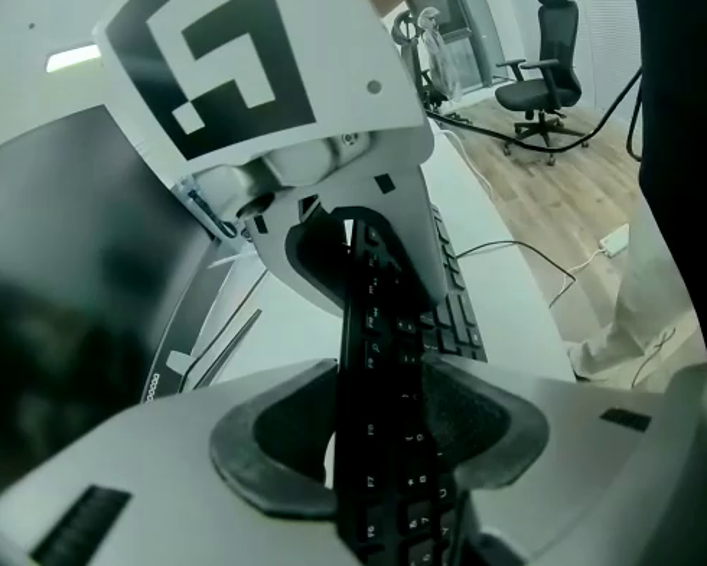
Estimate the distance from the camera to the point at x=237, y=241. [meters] 0.458 m.
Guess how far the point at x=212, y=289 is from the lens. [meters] 0.486 m.
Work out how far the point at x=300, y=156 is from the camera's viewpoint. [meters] 0.069 m.
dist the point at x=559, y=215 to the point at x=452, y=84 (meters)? 1.841 m.
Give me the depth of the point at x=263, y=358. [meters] 0.311 m.
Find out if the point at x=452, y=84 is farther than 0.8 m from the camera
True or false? True.
